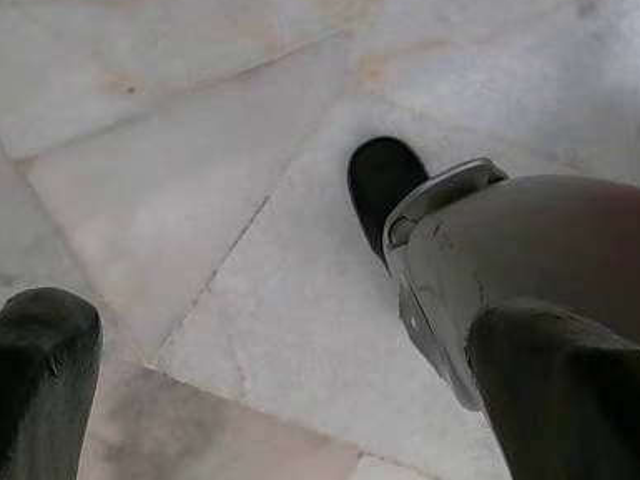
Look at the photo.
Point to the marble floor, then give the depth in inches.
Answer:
x=188, y=63, 24 inches
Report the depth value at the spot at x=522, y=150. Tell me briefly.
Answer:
Roughly 24 inches.
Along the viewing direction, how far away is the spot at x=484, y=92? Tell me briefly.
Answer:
The camera is 24 inches from the spot at x=484, y=92.
